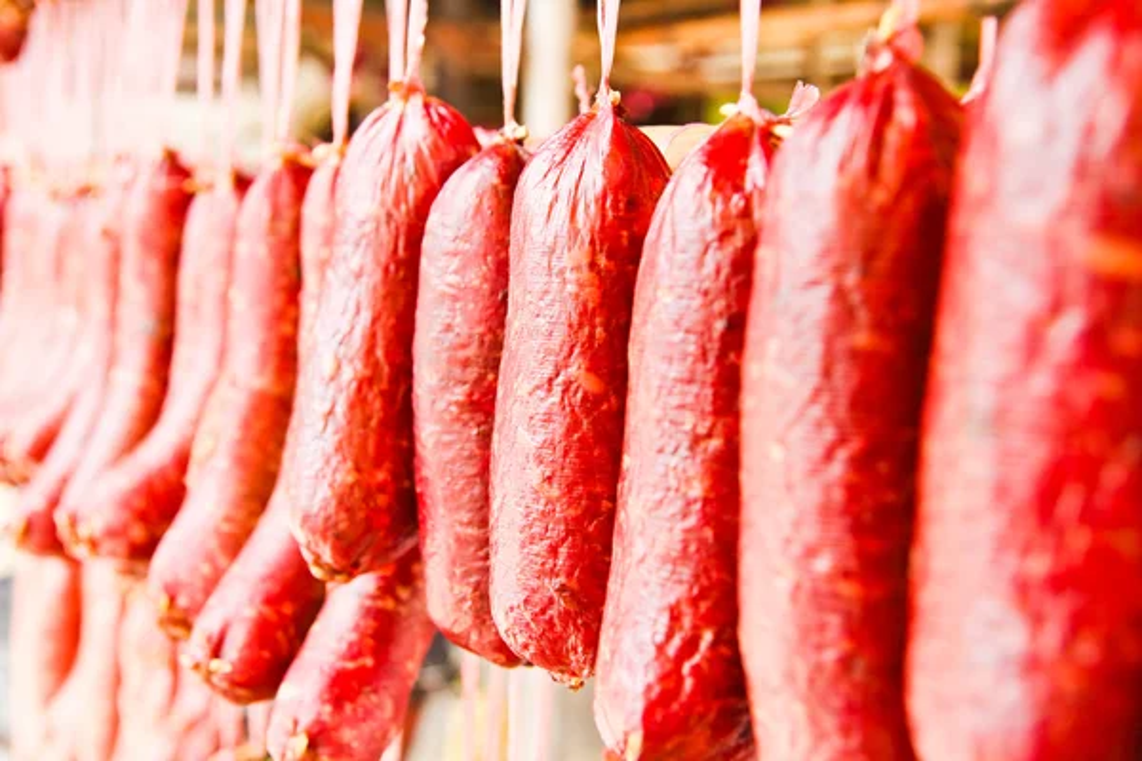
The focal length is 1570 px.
Less than 10 inches between the lens and the meat sausage @ <566, 387>? Yes or no? no
Less than 30 inches between the lens and the spot at pixel <821, 501>? Yes or no? yes
Less than 12 inches between the lens and the spot at pixel <847, 379>? Yes or no? no
Less than 10 inches between the lens and the spot at pixel <461, 196>? Yes or no? no
